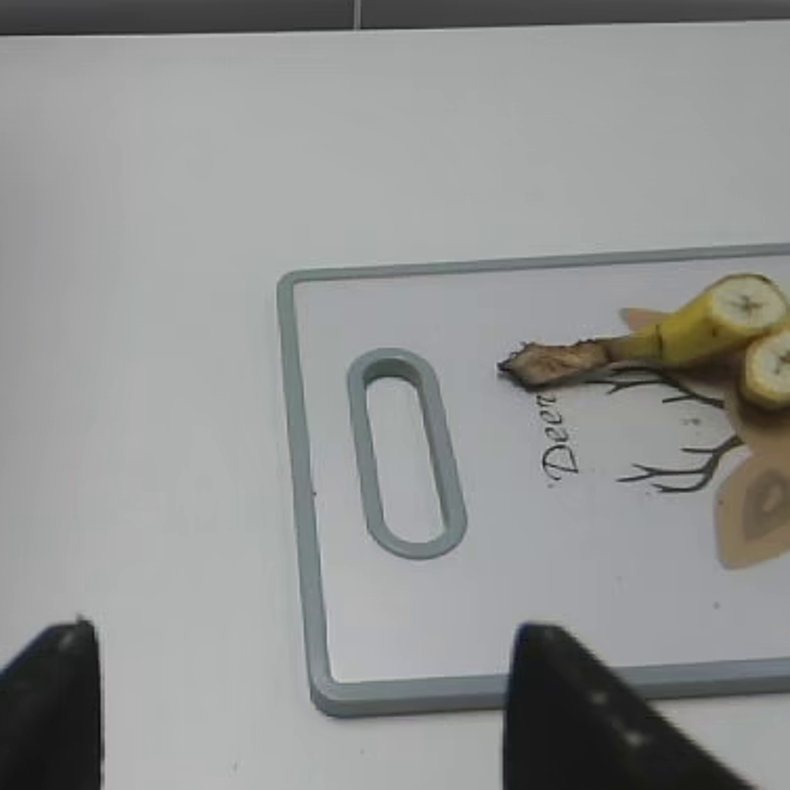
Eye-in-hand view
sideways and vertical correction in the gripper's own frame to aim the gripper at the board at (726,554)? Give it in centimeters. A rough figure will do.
right: 17 cm, down: 11 cm
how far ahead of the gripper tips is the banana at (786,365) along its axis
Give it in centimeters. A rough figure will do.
31 cm
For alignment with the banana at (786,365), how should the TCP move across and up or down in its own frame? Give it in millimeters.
right: 202 mm, down: 52 mm
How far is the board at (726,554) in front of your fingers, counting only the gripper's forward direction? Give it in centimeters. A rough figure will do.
25 cm
